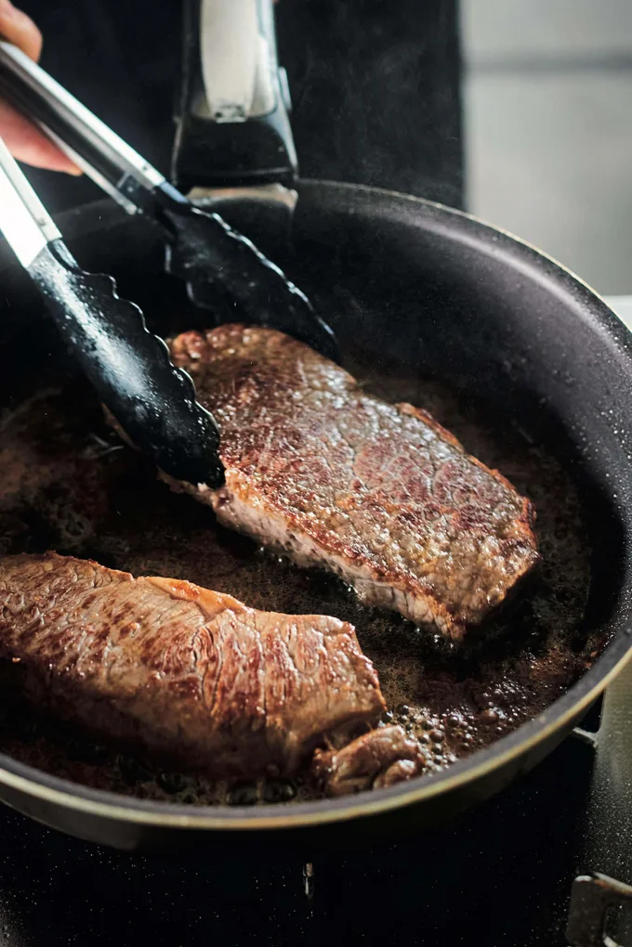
<question>Along the viewing direction, how far away is the steak seen at 356,481 in cm? Format: JSON</question>
<answer>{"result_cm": 45.5}</answer>
